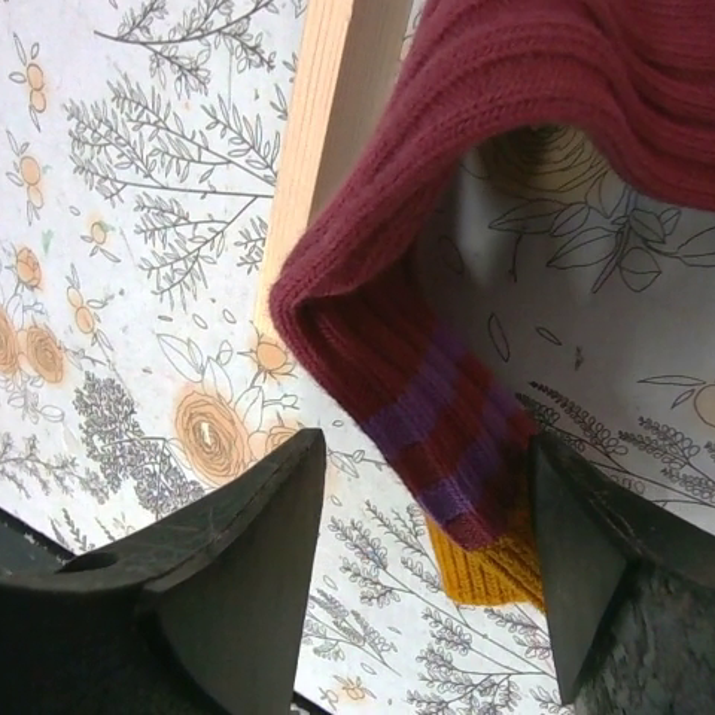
What left-right shift would put the TCP in line with the purple sock at <447, 432> (cm)?
Answer: 0.5 centimetres to the right.
Let me know the depth of the purple sock at <447, 432>.
A. 7.5 centimetres
B. 13.8 centimetres
C. 4.1 centimetres
D. 2.2 centimetres
Answer: B. 13.8 centimetres
